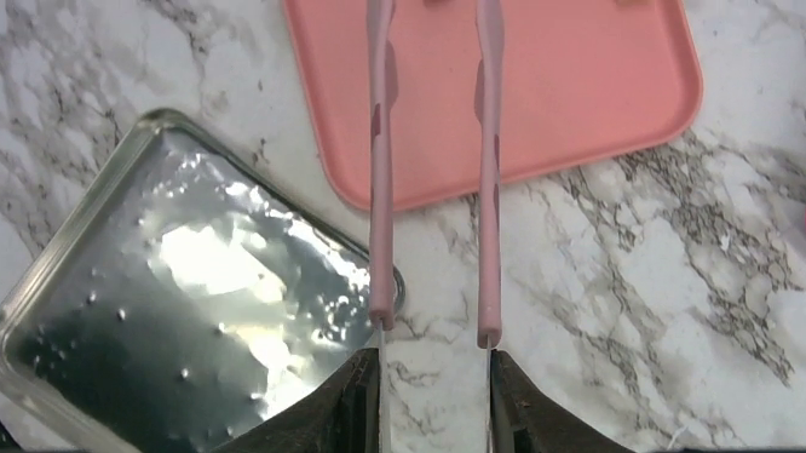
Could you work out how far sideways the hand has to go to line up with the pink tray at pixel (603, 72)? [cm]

9.3 cm right

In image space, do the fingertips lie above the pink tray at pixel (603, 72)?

no

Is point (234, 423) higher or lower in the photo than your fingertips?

lower

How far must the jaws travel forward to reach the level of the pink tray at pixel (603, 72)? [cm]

21.4 cm

